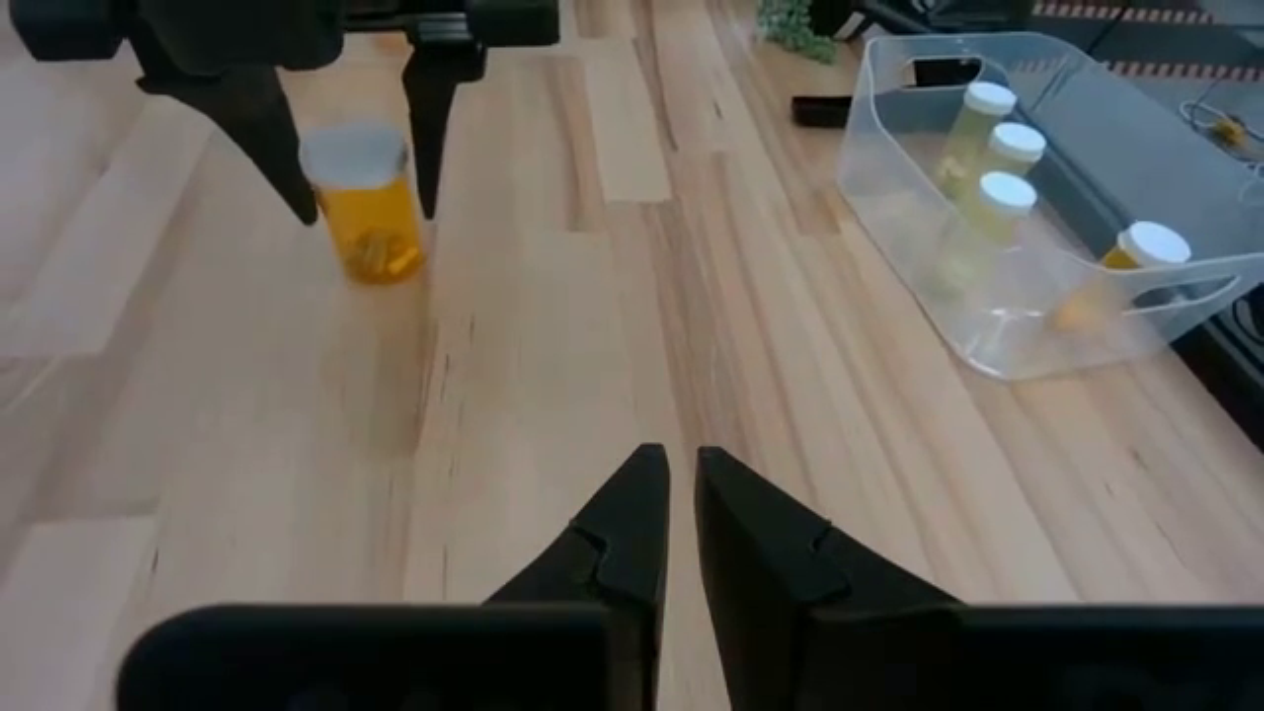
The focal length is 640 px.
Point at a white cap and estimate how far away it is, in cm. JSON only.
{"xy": [990, 97], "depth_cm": 36.5}
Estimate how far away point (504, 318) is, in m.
0.312
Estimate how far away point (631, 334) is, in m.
0.313
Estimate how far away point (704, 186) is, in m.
0.394
